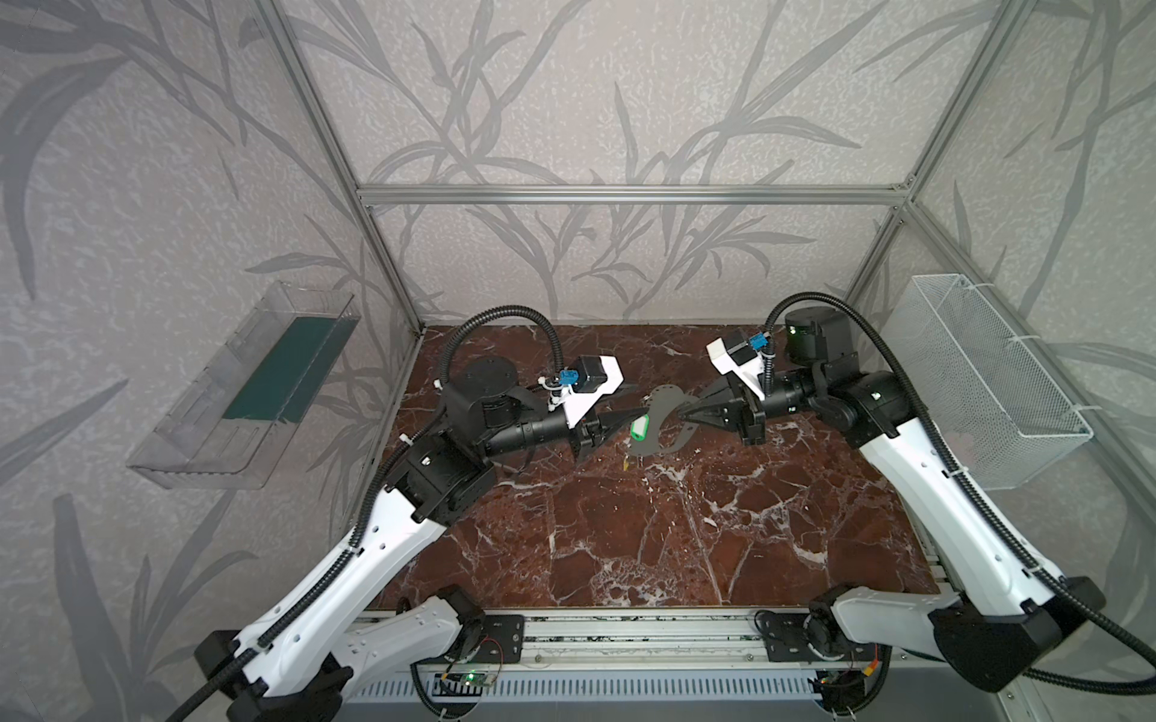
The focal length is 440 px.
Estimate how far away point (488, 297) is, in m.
1.211
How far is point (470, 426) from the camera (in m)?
0.429
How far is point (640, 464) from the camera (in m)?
0.968
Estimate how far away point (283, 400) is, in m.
0.615
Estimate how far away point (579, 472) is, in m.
0.956
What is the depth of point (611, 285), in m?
1.190
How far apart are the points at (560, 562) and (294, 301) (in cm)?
68.0
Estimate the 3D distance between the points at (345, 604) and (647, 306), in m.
0.980
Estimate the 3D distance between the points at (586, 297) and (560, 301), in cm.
7.2
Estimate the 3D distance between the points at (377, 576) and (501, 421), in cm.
18.1
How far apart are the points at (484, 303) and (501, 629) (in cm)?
78.6
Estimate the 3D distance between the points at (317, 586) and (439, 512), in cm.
11.2
